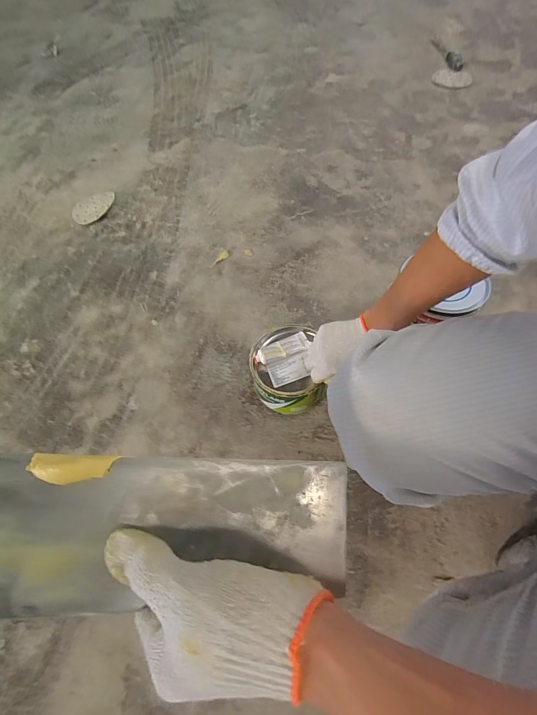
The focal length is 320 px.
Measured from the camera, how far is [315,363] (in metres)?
0.509

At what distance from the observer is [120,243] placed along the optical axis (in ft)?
3.006

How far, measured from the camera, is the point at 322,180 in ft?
3.257

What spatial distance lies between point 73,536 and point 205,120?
4.627 feet

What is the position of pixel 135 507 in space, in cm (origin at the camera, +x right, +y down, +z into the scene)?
(-9.1, 10.3, 22.0)

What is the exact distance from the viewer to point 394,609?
49.4 cm

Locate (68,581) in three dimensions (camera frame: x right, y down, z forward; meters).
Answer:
(-0.128, 0.144, 0.205)

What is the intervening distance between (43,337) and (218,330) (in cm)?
43.2

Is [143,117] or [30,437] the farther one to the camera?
[143,117]

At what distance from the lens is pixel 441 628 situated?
0.263 metres

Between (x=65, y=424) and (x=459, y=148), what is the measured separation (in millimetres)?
1361

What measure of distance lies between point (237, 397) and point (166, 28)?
202.1cm

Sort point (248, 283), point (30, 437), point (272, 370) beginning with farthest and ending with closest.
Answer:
point (248, 283)
point (30, 437)
point (272, 370)

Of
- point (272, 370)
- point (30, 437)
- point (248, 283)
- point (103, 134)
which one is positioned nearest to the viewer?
point (272, 370)

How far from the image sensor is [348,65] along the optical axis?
4.411 feet

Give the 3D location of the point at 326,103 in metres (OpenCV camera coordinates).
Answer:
(0.216, -0.954, 1.202)

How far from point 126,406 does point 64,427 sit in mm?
132

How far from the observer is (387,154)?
1.032 m

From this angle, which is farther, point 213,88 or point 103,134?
point 213,88

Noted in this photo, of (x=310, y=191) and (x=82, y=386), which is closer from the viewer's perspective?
(x=82, y=386)

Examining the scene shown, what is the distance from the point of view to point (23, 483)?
0.676ft

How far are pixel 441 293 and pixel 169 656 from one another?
429 mm

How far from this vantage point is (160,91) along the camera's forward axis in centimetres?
132.2
